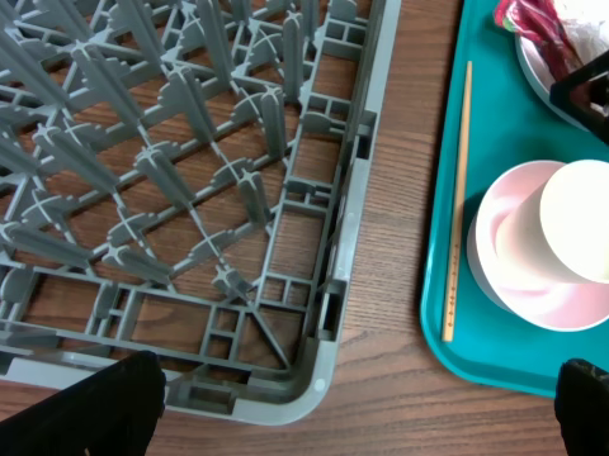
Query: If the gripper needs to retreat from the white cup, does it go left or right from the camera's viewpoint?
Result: left
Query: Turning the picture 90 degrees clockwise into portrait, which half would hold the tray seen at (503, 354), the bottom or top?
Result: bottom
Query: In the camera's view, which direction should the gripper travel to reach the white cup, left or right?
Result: right
